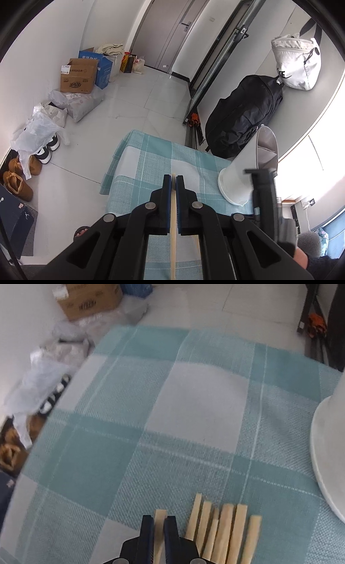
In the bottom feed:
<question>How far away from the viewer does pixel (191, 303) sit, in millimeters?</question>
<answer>997 millimeters from the camera.</answer>
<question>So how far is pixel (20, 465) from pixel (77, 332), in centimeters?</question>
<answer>About 63.1 centimeters apart.</answer>
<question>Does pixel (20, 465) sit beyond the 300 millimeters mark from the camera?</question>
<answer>yes</answer>
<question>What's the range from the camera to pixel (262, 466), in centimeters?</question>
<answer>Looks like 12.9 centimeters.</answer>
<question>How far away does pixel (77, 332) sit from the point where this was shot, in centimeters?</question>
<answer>83.7 centimeters.</answer>
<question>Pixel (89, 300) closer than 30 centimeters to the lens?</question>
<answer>no</answer>
